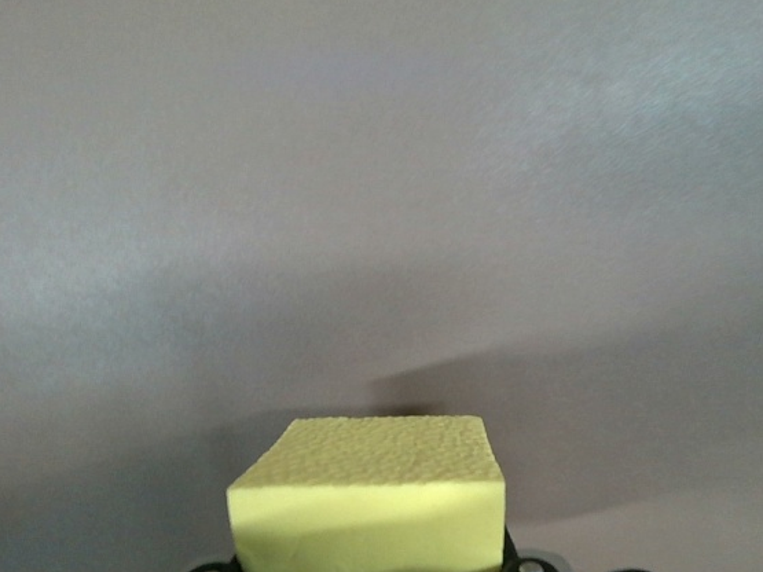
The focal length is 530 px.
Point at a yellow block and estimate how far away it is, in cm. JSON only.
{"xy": [369, 520], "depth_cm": 10.8}
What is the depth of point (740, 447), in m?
0.20
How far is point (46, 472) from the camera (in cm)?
21.8
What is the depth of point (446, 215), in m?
0.19
